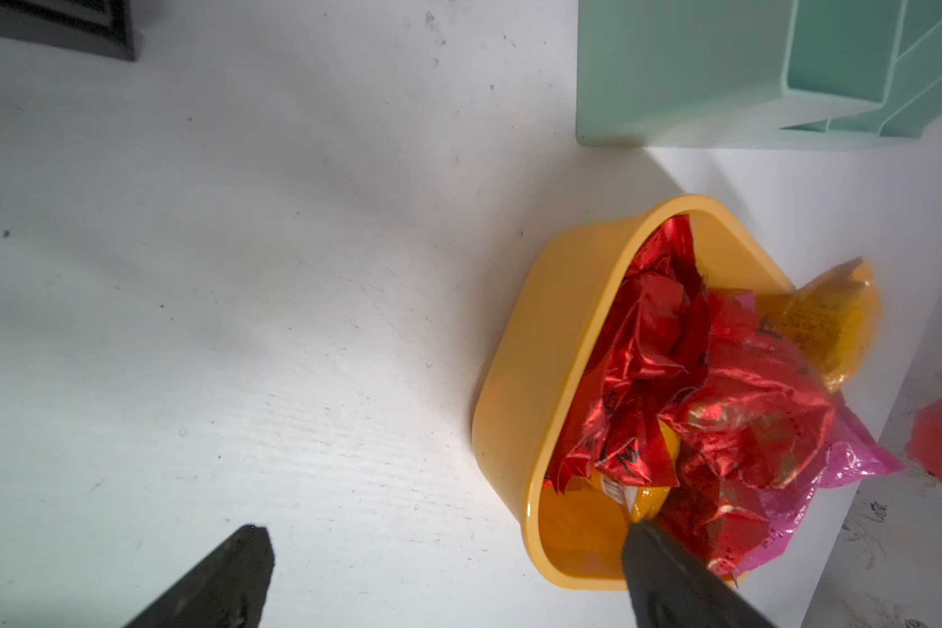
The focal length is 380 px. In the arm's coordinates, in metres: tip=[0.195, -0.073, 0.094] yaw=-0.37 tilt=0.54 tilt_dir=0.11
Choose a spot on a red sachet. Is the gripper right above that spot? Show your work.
Red sachet: pixel (644, 363)
Spot straight below the gripper: (363, 408)
Gap right in the image ~ 0.081 m
Gap up in the image ~ 0.028 m
Image right, in the arm's axes = (cos(yaw), sin(yaw)) = (cos(-0.37), sin(-0.37)) = (0.932, -0.362)
Image up, in the arm's axes = (-sin(yaw), cos(yaw)) = (0.362, 0.932)
Move = gap right * image right + gap up * image up = 0.081 * (0.932, -0.362) + 0.028 * (0.362, 0.932) = (0.086, -0.003) m
Target = tip + move = (0.195, -0.073) + (0.086, -0.003) = (0.281, -0.076) m
Distance to move = sqrt(0.086**2 + (-0.003)**2) = 0.086 m
Lined up (within 0.02 m)? 0.086 >= 0.02, so no
